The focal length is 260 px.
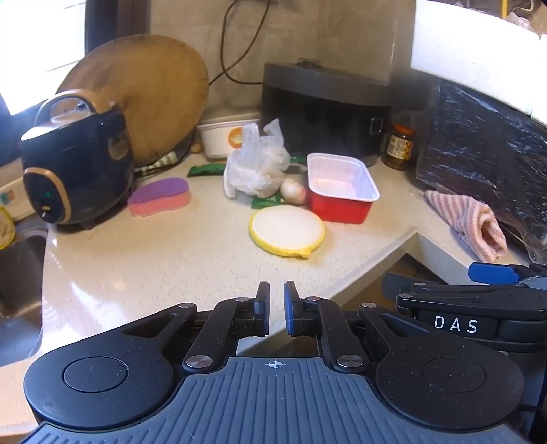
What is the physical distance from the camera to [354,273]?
31.7 cm

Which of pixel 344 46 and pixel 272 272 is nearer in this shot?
pixel 272 272

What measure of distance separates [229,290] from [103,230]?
0.250m

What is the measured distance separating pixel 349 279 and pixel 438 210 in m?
0.301

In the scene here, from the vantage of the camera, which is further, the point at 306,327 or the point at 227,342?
the point at 306,327

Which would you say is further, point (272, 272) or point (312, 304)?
point (272, 272)

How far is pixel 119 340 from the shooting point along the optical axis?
62mm

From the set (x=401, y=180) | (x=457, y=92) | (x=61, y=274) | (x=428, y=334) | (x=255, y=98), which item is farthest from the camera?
(x=255, y=98)

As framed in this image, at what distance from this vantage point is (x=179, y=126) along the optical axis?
1.639 ft

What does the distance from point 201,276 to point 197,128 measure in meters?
0.349

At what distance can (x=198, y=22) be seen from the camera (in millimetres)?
477

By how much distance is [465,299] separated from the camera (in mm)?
95

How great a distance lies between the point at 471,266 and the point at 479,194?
32.8 cm

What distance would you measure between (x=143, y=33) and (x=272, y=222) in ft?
1.882

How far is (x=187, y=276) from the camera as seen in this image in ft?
0.971

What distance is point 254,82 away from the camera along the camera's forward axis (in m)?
0.626

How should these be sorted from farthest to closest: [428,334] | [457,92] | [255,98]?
[255,98] > [457,92] > [428,334]

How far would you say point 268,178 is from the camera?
414 mm

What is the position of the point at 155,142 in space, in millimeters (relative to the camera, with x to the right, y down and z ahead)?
(-260, -183, 488)

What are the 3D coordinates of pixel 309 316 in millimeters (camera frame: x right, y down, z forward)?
(14, 37, 102)

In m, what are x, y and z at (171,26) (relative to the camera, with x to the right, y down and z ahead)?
(-0.258, -0.498, 0.446)

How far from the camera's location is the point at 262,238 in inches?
13.40

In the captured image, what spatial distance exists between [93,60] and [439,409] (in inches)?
27.04
